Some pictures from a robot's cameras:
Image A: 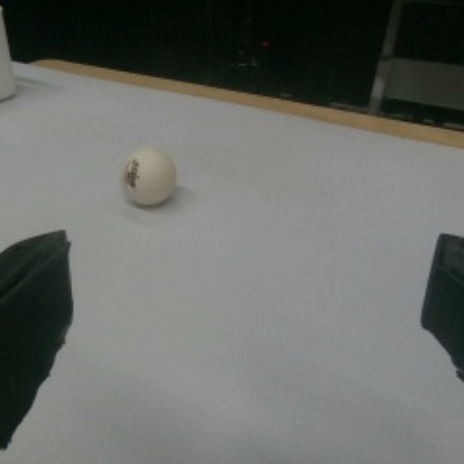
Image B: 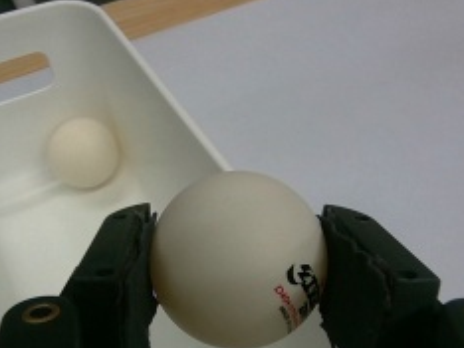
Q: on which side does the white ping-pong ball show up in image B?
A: Left
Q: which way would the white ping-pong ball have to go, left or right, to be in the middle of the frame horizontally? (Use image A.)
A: Right
